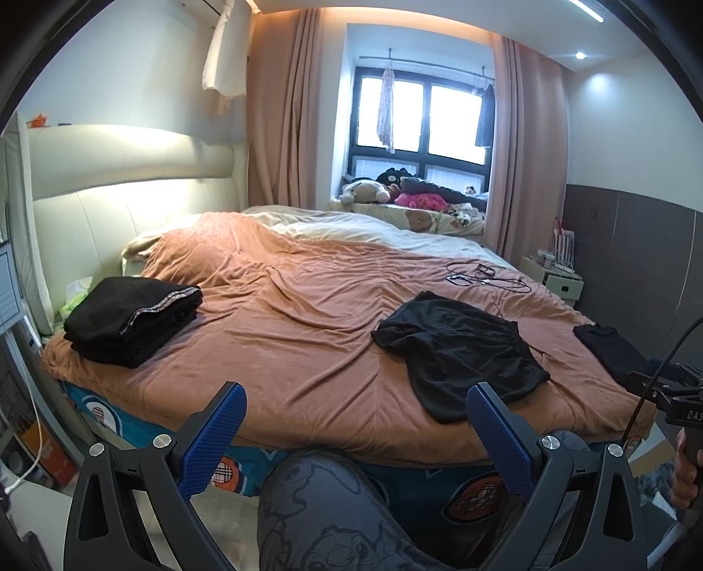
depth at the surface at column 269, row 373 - 0.426 meters
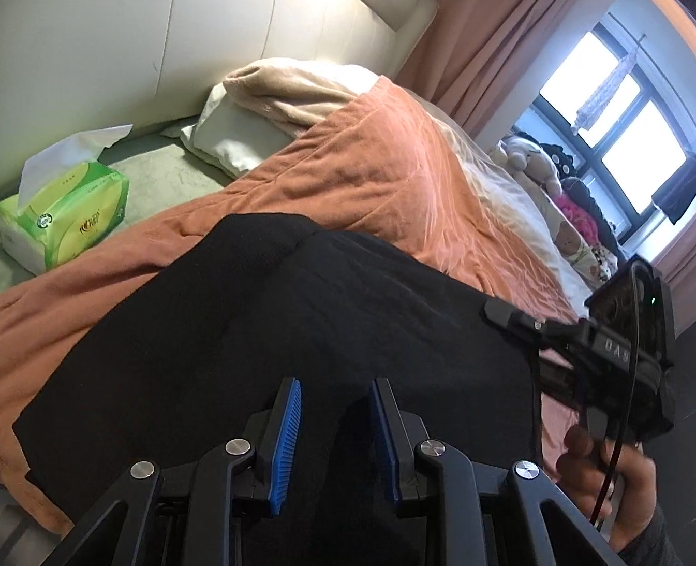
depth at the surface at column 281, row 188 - 0.364 meters
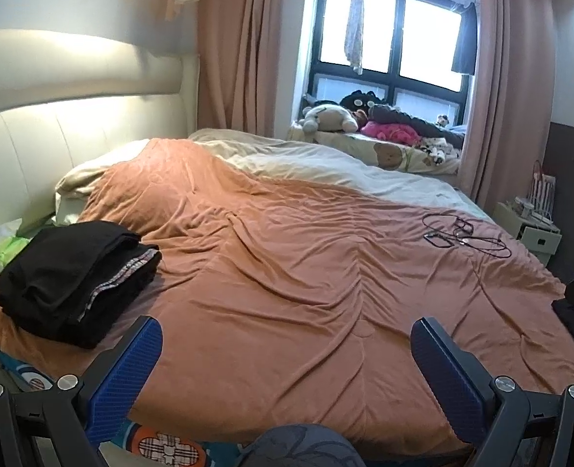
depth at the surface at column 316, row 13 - 2.142 meters
